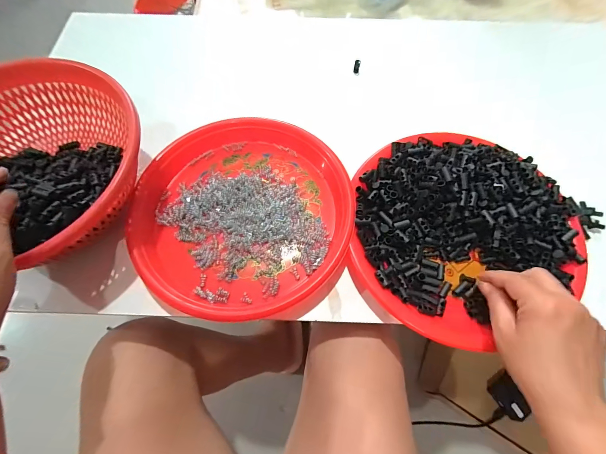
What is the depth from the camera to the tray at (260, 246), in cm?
37.1
